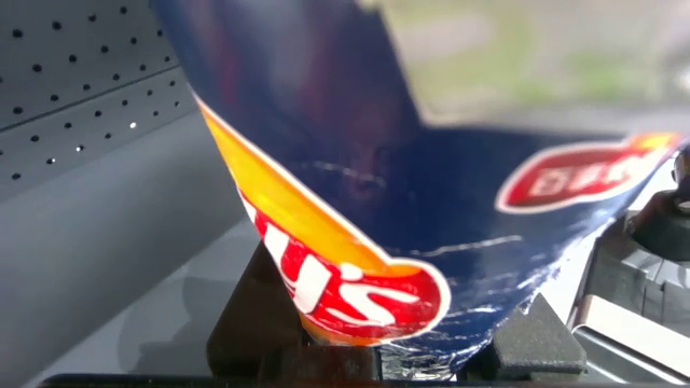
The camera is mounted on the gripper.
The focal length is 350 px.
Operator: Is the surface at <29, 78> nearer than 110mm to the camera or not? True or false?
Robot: False.
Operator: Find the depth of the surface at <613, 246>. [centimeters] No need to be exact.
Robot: 50cm.
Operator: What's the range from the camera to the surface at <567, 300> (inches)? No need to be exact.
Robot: 18in.
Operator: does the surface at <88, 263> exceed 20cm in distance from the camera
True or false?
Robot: True.
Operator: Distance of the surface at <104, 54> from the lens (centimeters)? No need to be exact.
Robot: 29cm.
